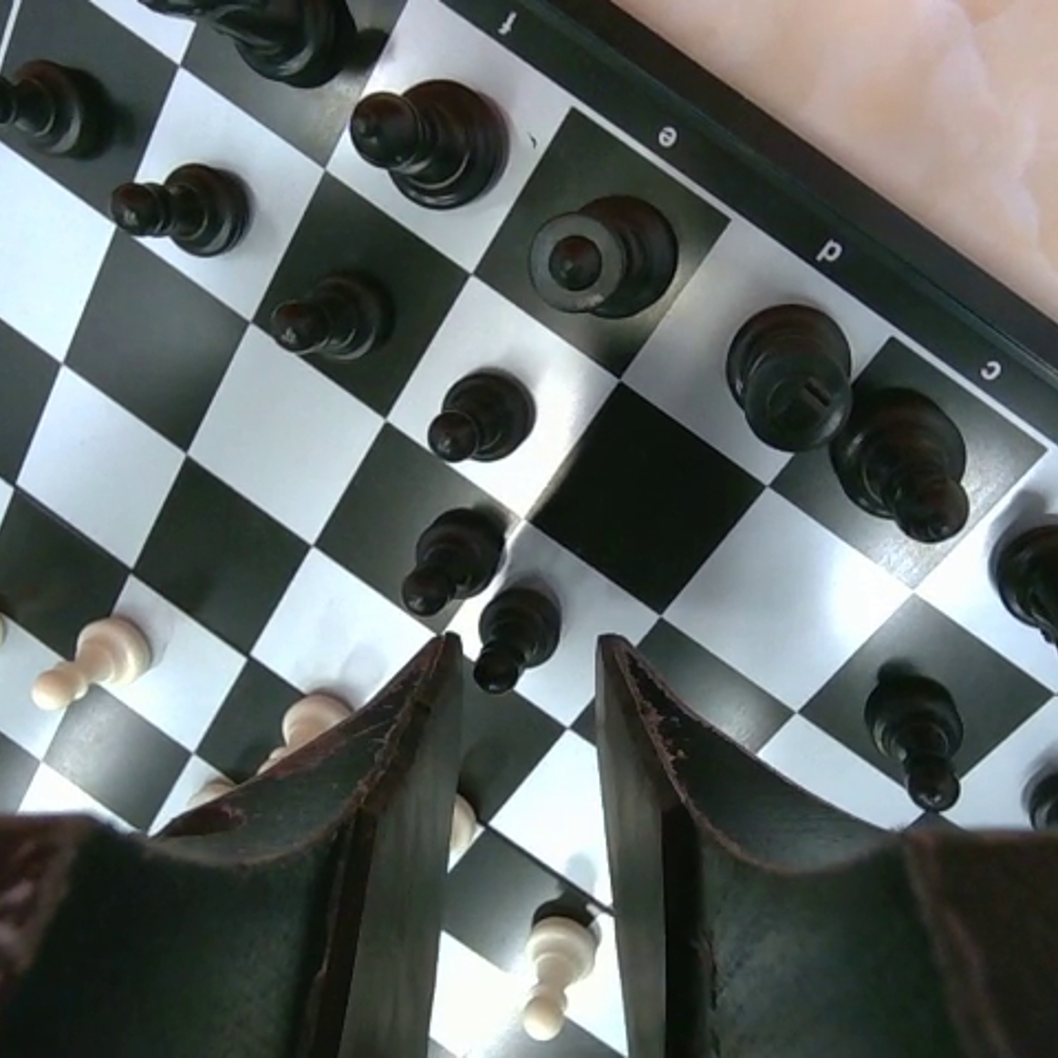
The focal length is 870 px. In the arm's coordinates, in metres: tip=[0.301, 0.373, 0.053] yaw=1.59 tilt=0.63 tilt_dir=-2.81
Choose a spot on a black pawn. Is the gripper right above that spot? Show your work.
Black pawn: pixel (201, 208)
Where the gripper would land: (539, 636)
Gap right in the image ≈ -0.060 m
Gap up in the image ≈ 0.074 m
Image right, in the arm's axes = (cos(yaw), sin(yaw)) = (cos(1.59), sin(1.59)) = (-0.019, 1.000)
Image up, in the arm's axes = (-sin(yaw), cos(yaw)) = (-1.000, -0.019)
Move = gap right · image right + gap up · image up = -0.060 · (-0.019, 1.000) + 0.074 · (-1.000, -0.019) = (-0.073, -0.061) m
Target = tip + move = (0.301, 0.373) + (-0.073, -0.061) = (0.228, 0.312) m
Length of the move = √((-0.073)² + (-0.061)²) = 0.095 m
Lined up (within 0.02 m)? 0.095 ≥ 0.02, so no
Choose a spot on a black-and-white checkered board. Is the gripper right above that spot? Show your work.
Black-and-white checkered board: pixel (102, 441)
Where the gripper would land: (539, 636)
Gap right in the image ≈ -0.095 m
Gap up in the image ≈ 0.030 m
Image right, in the arm's axes = (cos(yaw), sin(yaw)) = (cos(1.59), sin(1.59)) = (-0.019, 1.000)
Image up, in the arm's axes = (-sin(yaw), cos(yaw)) = (-1.000, -0.019)
Move = gap right · image right + gap up · image up = -0.095 · (-0.019, 1.000) + 0.030 · (-1.000, -0.019) = (-0.028, -0.096) m
Target = tip + move = (0.301, 0.373) + (-0.028, -0.096) = (0.273, 0.277) m
Length of the move = √((-0.028)² + (-0.096)²) = 0.100 m
Lined up (within 0.02 m)? 0.100 ≥ 0.02, so no
